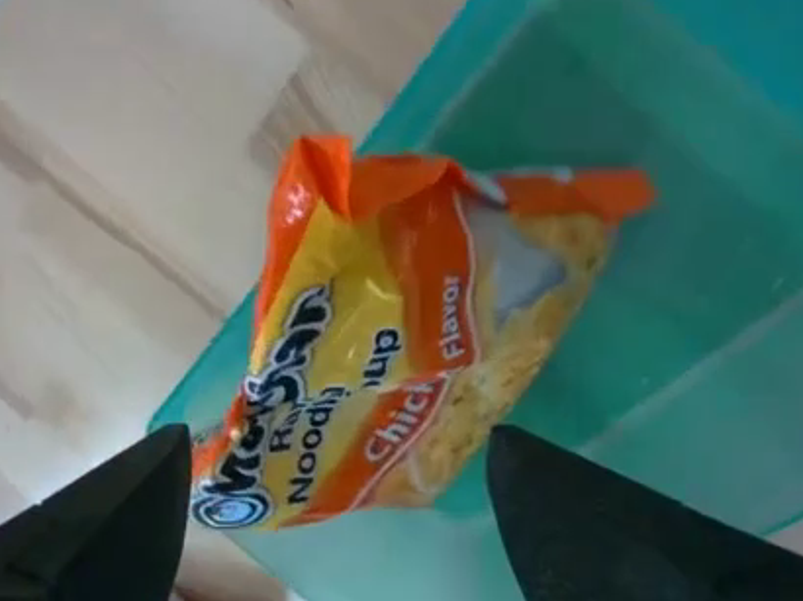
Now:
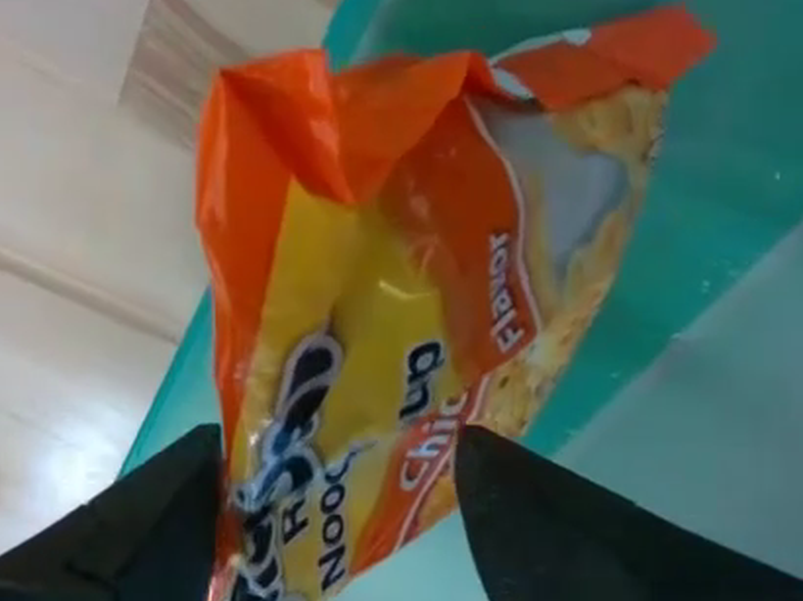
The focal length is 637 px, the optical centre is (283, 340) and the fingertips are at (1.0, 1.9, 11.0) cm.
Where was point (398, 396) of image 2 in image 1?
[365, 360]
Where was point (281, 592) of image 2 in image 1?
[257, 481]
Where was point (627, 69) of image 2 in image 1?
[586, 201]
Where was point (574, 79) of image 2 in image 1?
[546, 198]
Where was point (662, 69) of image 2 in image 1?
[612, 208]
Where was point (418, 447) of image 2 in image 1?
[383, 429]
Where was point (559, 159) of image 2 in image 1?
[511, 244]
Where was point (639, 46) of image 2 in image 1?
[601, 189]
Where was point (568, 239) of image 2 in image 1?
[510, 299]
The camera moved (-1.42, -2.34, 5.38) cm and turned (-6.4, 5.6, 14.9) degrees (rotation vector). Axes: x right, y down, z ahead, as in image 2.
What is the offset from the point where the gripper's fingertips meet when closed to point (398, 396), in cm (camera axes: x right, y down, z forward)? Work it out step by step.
Same point in image 1: (365, 360)
Lens distortion: small
Corrected for the turn = (365, 360) rotated by (6.4, -5.6, -14.9) degrees = (296, 276)
Parallax in y = 276 − 396 = -120 px
Pixels from centre = 276 − 340 = -64 px
Depth = (focal length × move down − pixels from centre × move ahead) / parallax = (637 × (-2.34) − (-64) × 5.38) / (-120) = (-1490.58 − (-344.32)) / (-120) = -1146.26 / (-120) = 9.6 cm
Right of the camera = (x − centre x) × depth / focal length = (398 − 283) × 9.6 / 637 = 1.7 cm
Down from the camera = (y − centre y) × depth / focal length = (396 − 340) × 9.6 / 637 = 0.8 cm
From the fingertips = (right, down, depth) − fingertips = (1.7, 0.8, 9.6) − (1.0, 1.9, 11.0) = (0.7, -1.1, -1.4) cm
If I closed now, would that point be between the fingertips? maybe
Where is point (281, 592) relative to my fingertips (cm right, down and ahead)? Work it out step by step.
Same point in image 1: (257, 481)
Lens distortion: small
Corrected for the turn = (257, 481) rotated by (6.4, -5.6, -14.9) degrees = (224, 419)
Parallax in y = 419 − 592 = -173 px
Pixels from centre = 419 − 340 = 79 px
Depth = (focal length × move down − pixels from centre × move ahead) / parallax = (637 × (-2.34) − 79 × 5.38) / (-173) = (-1490.58 − 425.02) / (-173) = -1915.6 / (-173) = 11.1 cm
Right of the camera = (x − centre x) × depth / focal length = (281 − 283) × 11.1 / 637 = 0.0 cm
Down from the camera = (y − centre y) × depth / focal length = (592 − 340) × 11.1 / 637 = 4.4 cm
From the fingertips = (right, down, depth) − fingertips = (0.0, 4.4, 11.1) − (1.0, 1.9, 11.0) = (-1.0, 2.5, 0.1) cm
If I closed now, would that point be between the fingertips? no
